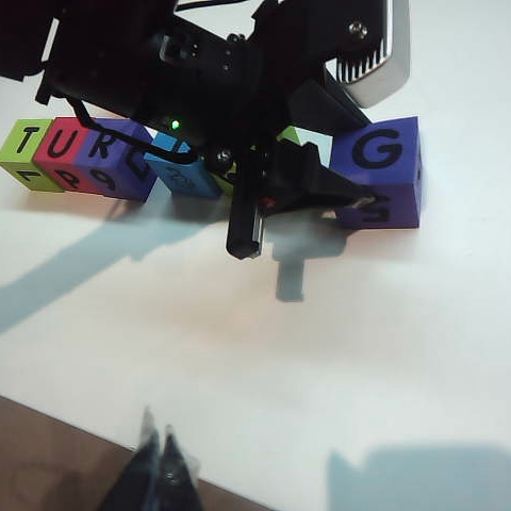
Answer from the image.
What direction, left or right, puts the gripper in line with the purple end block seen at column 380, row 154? right
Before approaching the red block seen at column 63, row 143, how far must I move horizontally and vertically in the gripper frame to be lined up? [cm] left: 12.6, then down: 6.1
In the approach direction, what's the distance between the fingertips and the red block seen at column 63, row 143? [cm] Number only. 35.8
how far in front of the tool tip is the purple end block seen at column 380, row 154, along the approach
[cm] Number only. 22.1
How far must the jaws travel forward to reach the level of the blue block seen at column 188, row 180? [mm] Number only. 296
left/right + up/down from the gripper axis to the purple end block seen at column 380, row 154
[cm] right: 11.0, then down: 2.1
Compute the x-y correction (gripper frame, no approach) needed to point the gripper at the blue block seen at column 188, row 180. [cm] left: 1.0, then down: 6.9
